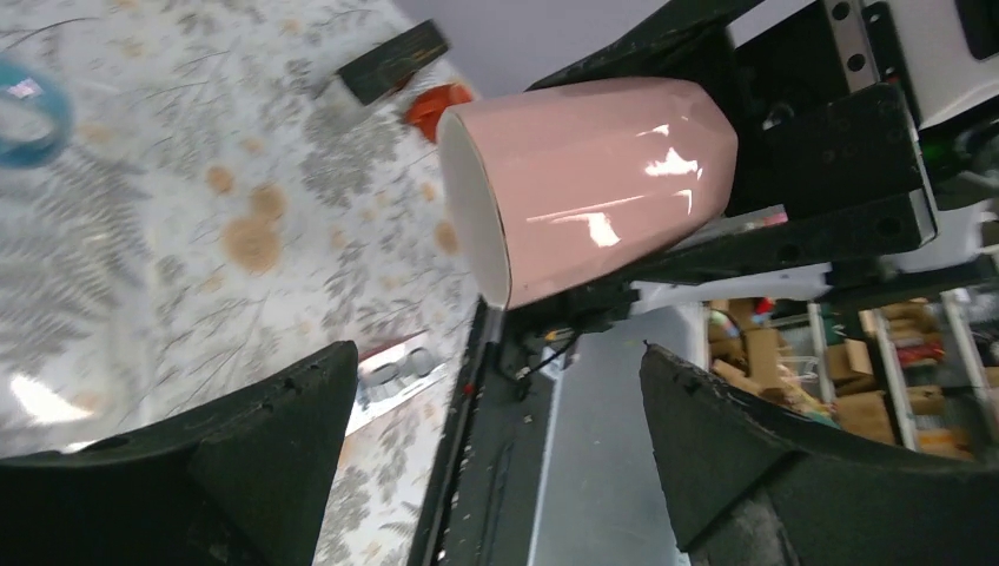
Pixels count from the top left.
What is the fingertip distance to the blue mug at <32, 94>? It's 14.3 inches.
